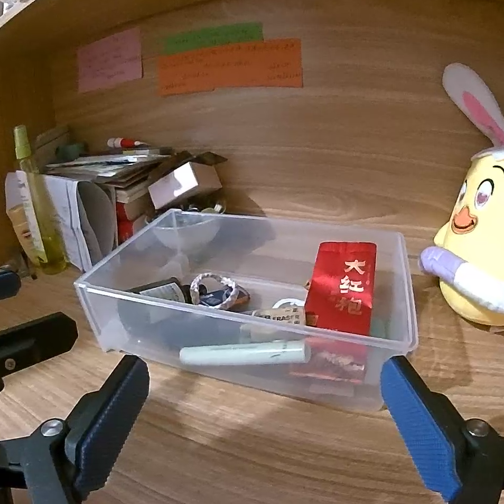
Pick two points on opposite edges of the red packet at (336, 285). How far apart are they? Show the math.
Physical size: about 5.3 cm
Edges: (310, 283), (373, 289)
Size in pixels = sqrt((373 - 310)^2 + (289 - 283)^2) = 63 px
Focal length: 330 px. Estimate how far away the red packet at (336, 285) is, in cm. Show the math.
Depth = focal length * physical size / size in pixels = 330 * 5.3 / 63 = 27.8 cm
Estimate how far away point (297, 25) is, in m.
0.30
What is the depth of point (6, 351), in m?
0.10
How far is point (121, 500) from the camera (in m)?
0.16
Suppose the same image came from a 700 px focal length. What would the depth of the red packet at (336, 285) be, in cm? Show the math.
Depth = focal length * physical size / size in pixels = 700 * 5.3 / 63 = 58.9 cm
